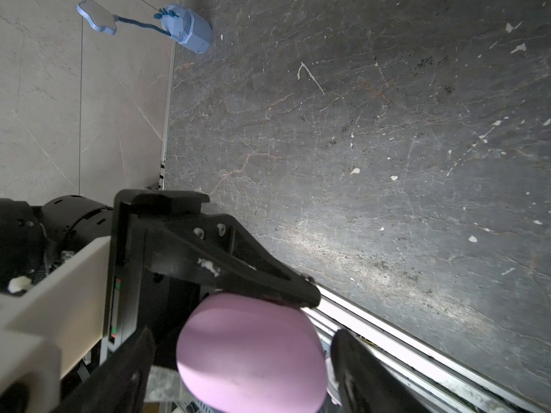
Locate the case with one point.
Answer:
(250, 353)

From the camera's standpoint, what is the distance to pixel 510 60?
0.972ft

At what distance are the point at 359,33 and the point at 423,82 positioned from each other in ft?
0.375

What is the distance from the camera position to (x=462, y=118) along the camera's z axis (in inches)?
12.55

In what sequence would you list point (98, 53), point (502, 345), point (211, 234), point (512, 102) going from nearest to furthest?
point (211, 234) < point (512, 102) < point (502, 345) < point (98, 53)

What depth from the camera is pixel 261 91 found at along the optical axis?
1.459ft

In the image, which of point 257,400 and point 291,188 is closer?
point 257,400

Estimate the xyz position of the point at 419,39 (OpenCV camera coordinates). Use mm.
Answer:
(184, -203, 329)

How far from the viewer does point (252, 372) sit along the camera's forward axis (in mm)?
87

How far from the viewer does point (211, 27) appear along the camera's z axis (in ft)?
1.597

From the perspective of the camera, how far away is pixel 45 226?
0.465 feet

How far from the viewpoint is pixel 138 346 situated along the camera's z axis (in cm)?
7.5

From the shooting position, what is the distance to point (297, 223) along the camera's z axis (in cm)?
43.7

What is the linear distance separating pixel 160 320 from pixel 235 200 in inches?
15.58

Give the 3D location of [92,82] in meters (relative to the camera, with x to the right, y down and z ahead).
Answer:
(-0.418, -0.268, 0.477)

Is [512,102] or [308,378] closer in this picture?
[308,378]

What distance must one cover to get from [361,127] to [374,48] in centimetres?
10.3

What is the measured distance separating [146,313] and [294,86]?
0.405 m
